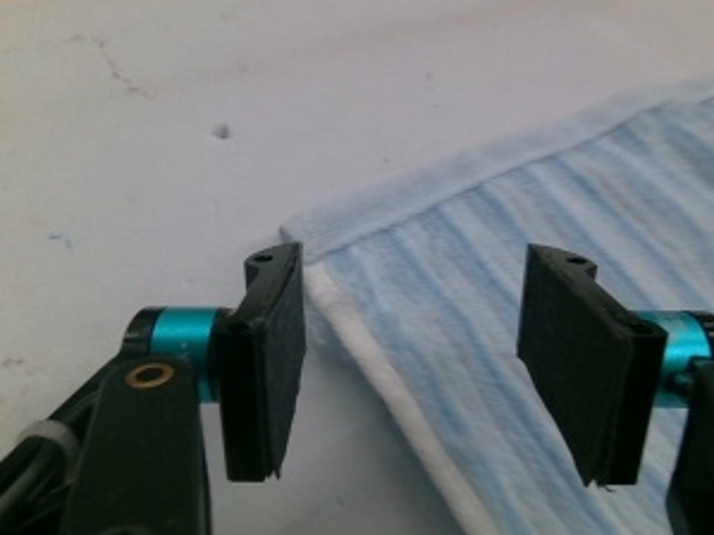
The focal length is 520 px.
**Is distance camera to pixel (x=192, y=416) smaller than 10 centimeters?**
yes

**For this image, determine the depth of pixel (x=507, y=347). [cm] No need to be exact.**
~14 centimeters

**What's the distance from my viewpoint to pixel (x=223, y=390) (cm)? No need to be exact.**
~7 centimeters

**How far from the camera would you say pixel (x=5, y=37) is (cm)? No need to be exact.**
~18 centimeters

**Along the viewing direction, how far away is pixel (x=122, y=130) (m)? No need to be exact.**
~0.16 meters

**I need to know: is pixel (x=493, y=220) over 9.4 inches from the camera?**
no

